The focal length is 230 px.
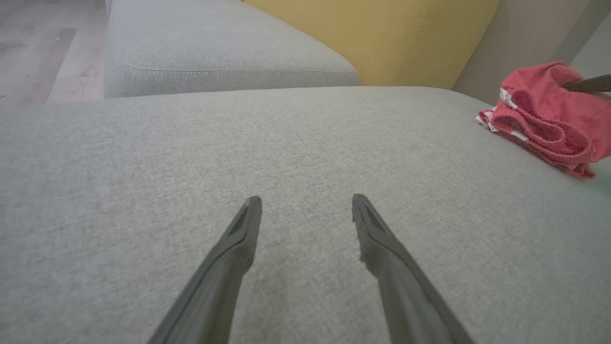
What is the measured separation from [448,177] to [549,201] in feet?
0.35

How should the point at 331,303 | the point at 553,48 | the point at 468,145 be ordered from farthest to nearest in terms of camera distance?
the point at 553,48 > the point at 468,145 > the point at 331,303

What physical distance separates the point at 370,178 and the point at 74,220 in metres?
0.17

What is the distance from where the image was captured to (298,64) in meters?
0.51

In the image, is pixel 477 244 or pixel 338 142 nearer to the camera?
pixel 477 244

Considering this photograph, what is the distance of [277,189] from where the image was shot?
0.14 metres

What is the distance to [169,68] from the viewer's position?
1.257ft

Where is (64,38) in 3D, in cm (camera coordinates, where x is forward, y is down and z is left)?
(127.6, -85.0, 142.0)

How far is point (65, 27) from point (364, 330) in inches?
92.03

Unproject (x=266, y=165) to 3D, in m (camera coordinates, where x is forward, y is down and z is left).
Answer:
(0.157, -0.011, 0.026)

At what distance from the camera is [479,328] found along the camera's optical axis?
104 mm

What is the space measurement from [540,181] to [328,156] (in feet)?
0.76

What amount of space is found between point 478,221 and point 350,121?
0.14 m

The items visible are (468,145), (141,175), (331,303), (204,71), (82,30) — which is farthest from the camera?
(82,30)

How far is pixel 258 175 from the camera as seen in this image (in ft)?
0.49

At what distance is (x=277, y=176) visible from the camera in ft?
0.49

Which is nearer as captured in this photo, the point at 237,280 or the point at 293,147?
the point at 237,280

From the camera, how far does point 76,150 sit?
14.0 cm

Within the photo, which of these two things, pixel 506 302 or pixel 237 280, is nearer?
pixel 237 280

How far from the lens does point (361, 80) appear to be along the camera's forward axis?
0.66m

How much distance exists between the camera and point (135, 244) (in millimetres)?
101

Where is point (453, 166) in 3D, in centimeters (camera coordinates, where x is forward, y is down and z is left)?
(20.5, -1.4, -13.2)

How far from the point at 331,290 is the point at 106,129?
18.7 centimetres
